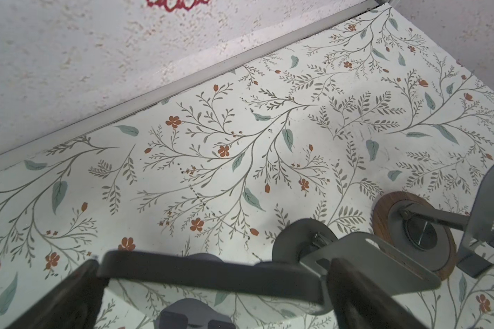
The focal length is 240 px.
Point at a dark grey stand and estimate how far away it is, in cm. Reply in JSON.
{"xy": [299, 246], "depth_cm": 24.8}
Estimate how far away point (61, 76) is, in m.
0.248
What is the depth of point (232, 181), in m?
0.273
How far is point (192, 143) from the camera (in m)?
0.290
